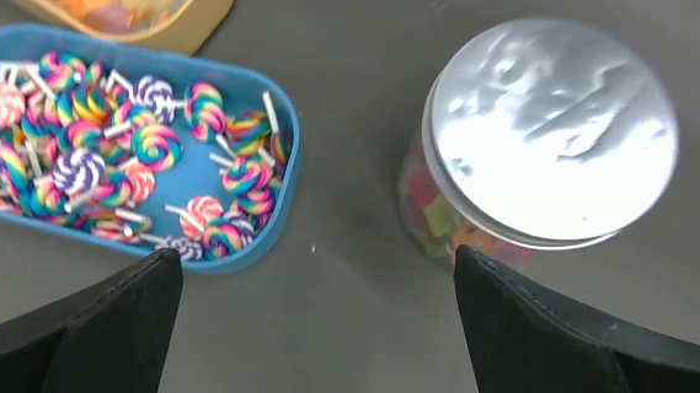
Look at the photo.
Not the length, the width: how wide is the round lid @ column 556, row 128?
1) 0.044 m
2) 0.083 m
2)
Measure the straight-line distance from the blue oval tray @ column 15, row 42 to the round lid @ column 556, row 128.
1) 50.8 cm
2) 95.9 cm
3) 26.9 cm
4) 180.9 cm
3)
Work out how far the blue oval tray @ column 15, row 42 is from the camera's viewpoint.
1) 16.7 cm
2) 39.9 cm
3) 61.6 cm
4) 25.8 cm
4)
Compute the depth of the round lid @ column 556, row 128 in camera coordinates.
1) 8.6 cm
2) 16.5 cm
2)
